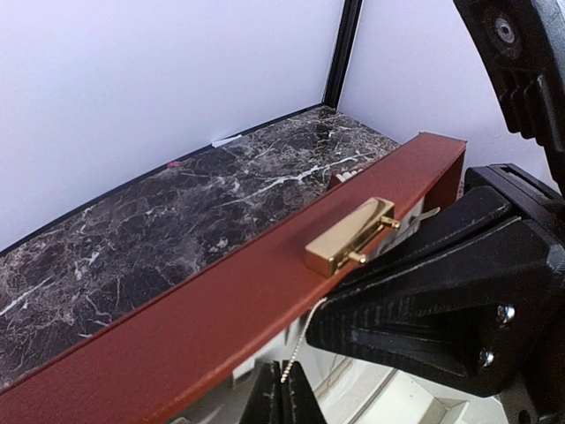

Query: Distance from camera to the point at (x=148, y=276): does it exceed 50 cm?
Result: no
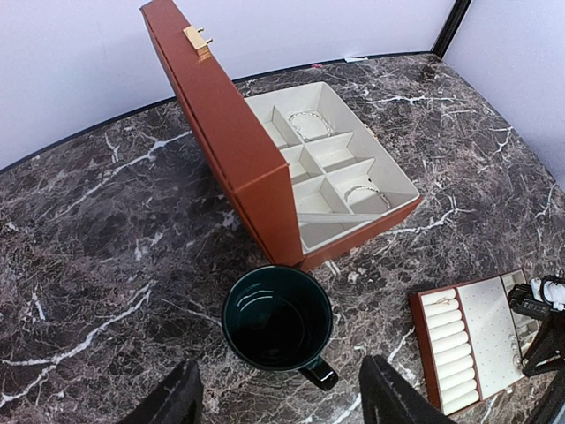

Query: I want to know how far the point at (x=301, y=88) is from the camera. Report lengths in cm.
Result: 41.9
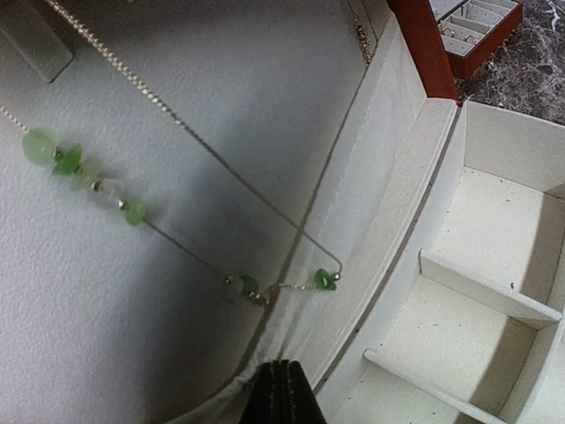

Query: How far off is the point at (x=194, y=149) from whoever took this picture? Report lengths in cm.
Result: 7.4
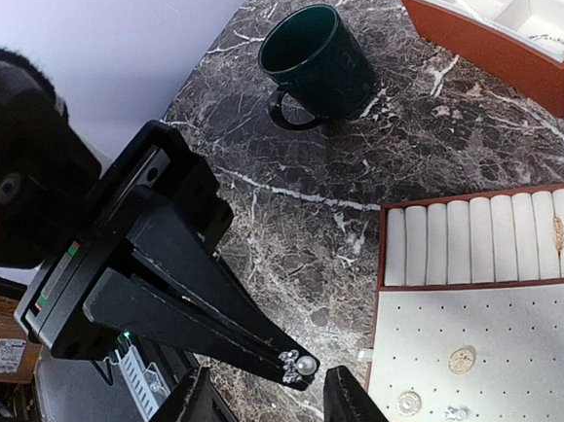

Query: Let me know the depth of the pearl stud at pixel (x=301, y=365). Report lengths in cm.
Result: 9.9
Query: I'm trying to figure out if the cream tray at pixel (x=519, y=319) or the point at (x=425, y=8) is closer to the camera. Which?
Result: cream tray at pixel (x=519, y=319)
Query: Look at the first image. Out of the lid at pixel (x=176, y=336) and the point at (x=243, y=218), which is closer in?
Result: lid at pixel (x=176, y=336)
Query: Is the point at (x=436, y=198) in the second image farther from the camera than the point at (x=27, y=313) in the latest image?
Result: yes
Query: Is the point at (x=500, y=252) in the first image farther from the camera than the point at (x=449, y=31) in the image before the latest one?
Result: no
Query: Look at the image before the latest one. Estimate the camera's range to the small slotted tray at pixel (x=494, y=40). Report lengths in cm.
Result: 20.9
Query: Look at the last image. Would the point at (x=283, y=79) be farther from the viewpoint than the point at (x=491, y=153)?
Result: yes
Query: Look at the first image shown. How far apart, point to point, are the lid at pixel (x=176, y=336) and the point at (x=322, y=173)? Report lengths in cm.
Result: 43.6
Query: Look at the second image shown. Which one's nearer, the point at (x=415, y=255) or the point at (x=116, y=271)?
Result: point at (x=116, y=271)
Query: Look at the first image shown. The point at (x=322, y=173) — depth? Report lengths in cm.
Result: 48.1
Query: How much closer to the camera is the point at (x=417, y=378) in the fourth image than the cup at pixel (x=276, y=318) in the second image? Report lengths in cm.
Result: 12.4
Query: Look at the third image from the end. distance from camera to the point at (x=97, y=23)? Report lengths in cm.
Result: 30.7
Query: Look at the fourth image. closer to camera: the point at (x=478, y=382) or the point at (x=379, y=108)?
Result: point at (x=478, y=382)
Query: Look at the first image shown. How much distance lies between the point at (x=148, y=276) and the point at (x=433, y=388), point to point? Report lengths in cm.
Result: 31.9
